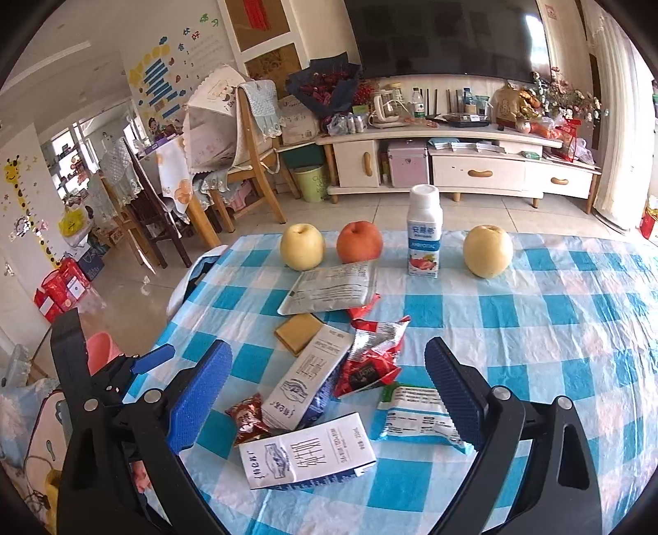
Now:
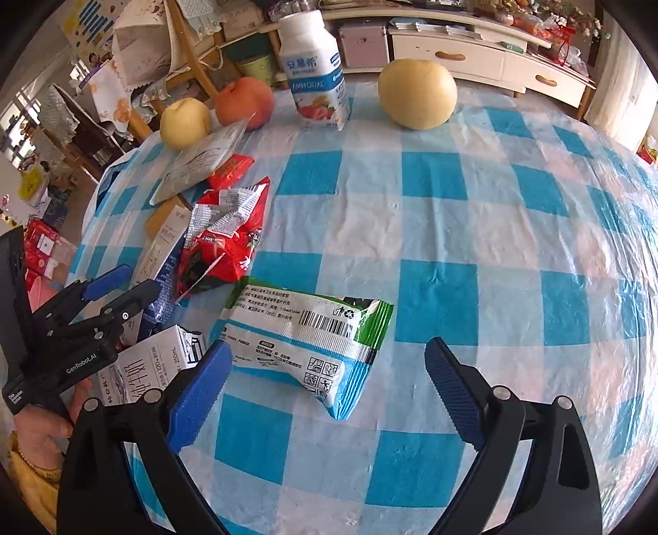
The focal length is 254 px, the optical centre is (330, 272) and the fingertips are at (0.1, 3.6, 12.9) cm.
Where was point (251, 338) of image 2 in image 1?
[417, 416]
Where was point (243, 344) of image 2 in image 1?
[411, 420]
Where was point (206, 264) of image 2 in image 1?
[379, 373]
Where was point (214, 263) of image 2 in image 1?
[389, 373]
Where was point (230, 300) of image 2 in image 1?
[387, 397]
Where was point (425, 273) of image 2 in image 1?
[500, 373]
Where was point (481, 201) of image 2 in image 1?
[527, 327]
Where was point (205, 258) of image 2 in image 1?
[378, 369]
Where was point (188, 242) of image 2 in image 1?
[352, 356]
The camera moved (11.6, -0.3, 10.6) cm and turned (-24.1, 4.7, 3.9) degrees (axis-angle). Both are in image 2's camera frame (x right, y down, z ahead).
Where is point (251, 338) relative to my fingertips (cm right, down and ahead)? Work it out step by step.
Same point in image 1: (417, 416)
Lens distortion: too large to triangulate
Depth by eye ≈ 14.1 cm
Right of the camera ≈ -4.7 cm
Down from the camera ≈ 3.8 cm
From the fingertips = (right, down, depth) − fingertips = (-4.7, 3.8, 14.1) − (0.1, 3.6, 12.9) = (-4.8, 0.2, 1.2) cm
Between the fingers? maybe
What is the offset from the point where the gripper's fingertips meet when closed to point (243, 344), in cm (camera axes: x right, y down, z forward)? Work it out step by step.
Same point in image 1: (411, 420)
Lens distortion: too large to triangulate
Depth by eye ≈ 14.1 cm
Right of the camera ≈ -5.2 cm
Down from the camera ≈ 4.3 cm
From the fingertips = (right, down, depth) − fingertips = (-5.2, 4.3, 14.1) − (0.1, 3.6, 12.9) = (-5.3, 0.7, 1.2) cm
Between the fingers? no
